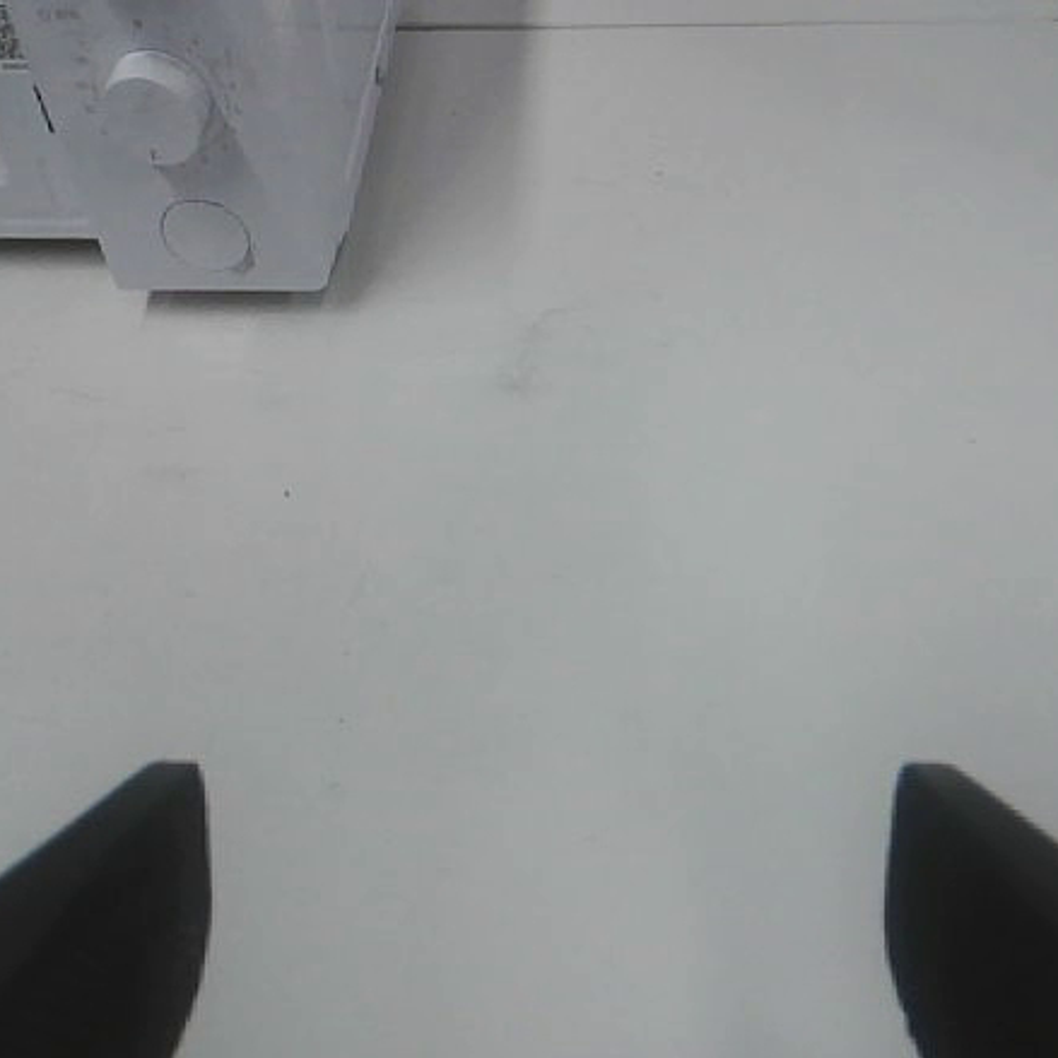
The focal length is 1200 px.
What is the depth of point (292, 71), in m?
0.45
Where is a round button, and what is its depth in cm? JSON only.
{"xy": [157, 107], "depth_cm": 43.3}
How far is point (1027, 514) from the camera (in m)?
0.45
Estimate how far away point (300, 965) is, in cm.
34.8
